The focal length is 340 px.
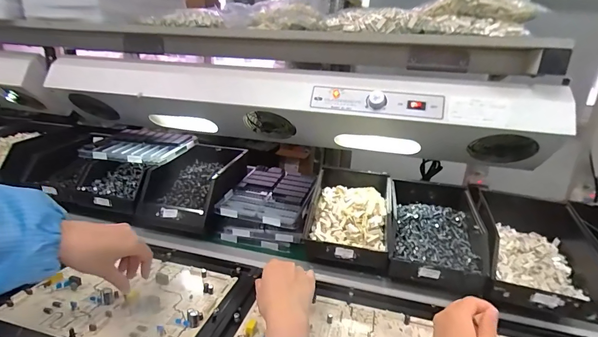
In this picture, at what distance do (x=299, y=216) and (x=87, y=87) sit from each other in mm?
551

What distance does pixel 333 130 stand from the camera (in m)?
0.704

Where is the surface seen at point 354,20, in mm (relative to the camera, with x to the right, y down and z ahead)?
(107, -287, 655)

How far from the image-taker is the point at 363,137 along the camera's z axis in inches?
28.05

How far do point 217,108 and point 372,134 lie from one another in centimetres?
33.0

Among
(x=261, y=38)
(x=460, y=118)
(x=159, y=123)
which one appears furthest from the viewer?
(x=159, y=123)

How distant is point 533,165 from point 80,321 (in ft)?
2.686

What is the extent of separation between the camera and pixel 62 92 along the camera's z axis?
79.0 cm

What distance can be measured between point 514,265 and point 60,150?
1.012m

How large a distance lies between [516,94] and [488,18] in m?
0.161

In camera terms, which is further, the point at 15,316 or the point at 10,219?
the point at 15,316

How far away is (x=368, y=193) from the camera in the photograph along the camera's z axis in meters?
0.743

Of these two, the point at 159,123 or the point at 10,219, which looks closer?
the point at 10,219

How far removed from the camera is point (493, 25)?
62.8 cm

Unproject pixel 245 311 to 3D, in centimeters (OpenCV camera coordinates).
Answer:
(-8.1, 21.5, 50.7)

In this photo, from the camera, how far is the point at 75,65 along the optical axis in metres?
0.784

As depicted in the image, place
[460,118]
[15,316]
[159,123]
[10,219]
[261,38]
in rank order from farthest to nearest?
[159,123] → [261,38] → [460,118] → [15,316] → [10,219]

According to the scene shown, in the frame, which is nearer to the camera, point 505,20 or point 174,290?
point 174,290

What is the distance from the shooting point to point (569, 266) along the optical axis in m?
0.573

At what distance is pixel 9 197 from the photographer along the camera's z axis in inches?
14.05

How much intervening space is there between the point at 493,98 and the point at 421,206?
0.795ft

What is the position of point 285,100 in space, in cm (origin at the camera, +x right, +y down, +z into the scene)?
(-2.6, -13.2, 65.7)

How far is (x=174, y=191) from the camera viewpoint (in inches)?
30.55
